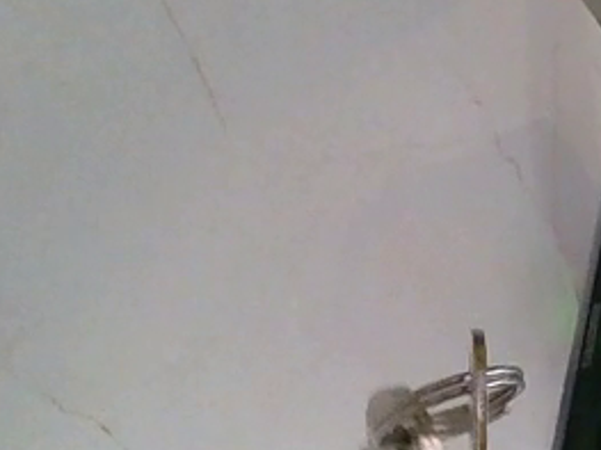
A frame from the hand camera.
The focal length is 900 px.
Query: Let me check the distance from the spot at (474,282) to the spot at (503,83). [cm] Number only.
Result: 13.3
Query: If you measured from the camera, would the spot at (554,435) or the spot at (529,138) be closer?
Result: spot at (554,435)
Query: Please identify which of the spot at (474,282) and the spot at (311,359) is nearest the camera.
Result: spot at (311,359)
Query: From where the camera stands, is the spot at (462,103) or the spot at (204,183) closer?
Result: spot at (204,183)
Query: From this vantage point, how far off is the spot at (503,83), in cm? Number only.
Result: 48.8
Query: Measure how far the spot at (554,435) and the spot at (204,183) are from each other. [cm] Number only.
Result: 21.1
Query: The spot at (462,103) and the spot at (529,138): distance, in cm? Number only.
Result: 5.7
